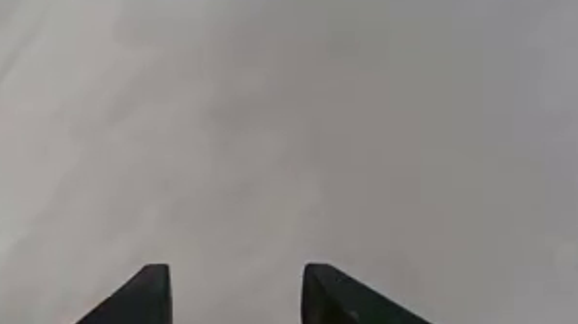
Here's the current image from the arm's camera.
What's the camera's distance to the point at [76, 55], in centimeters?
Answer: I'd say 23.6 centimeters.
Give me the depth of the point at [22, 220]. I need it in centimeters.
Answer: It's roughly 25.9 centimeters from the lens.
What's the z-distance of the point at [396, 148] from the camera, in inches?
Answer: Close to 10.3 inches.
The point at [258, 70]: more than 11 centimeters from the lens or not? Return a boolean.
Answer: True
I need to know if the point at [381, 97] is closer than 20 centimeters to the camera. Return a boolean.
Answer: False
